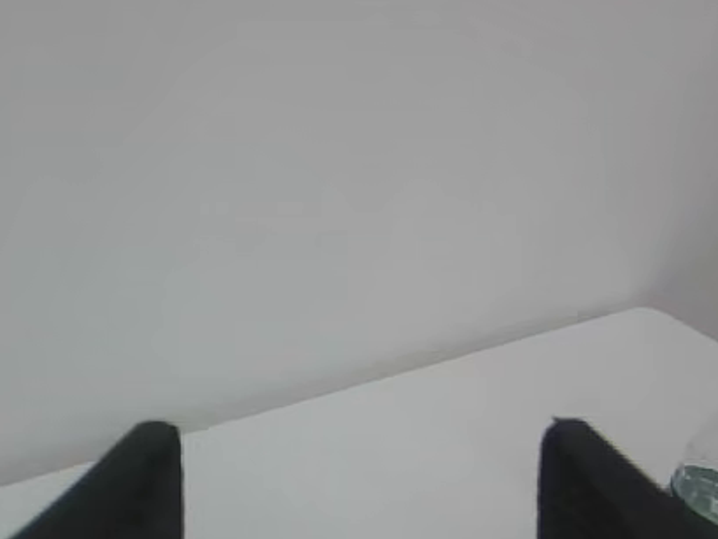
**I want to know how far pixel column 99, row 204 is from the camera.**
494mm or so.

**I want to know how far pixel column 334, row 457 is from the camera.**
623mm or so.

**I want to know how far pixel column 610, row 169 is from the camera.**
794mm or so.

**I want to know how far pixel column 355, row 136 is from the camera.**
585mm or so.

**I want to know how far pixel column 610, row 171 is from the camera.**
796mm or so.

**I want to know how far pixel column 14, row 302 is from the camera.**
496mm or so.

